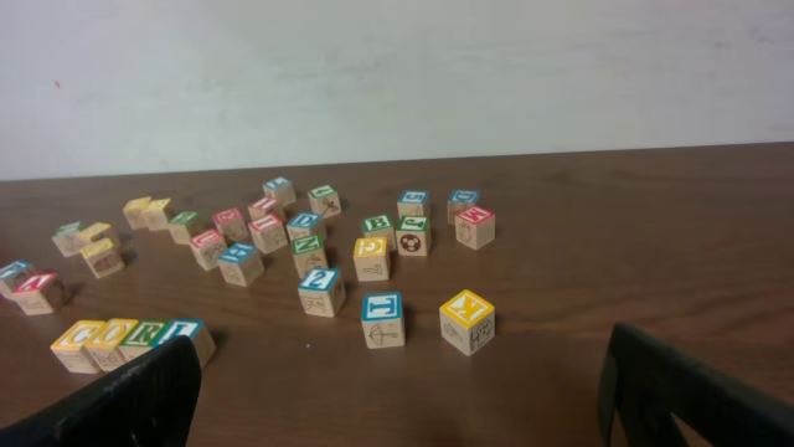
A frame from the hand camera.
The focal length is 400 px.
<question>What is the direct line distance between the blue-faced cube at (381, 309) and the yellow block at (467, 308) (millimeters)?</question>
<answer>approx. 65 millimeters</answer>
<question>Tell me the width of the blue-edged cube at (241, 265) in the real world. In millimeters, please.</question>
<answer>approx. 40 millimeters</answer>
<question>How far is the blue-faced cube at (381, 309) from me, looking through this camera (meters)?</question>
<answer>approx. 0.309 meters</answer>
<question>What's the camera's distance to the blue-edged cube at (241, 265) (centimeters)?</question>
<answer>approx. 39.1 centimeters</answer>
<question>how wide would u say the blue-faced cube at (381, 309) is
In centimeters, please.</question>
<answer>approx. 3.1 centimeters</answer>
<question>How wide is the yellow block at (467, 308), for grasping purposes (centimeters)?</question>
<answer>approx. 2.8 centimeters</answer>
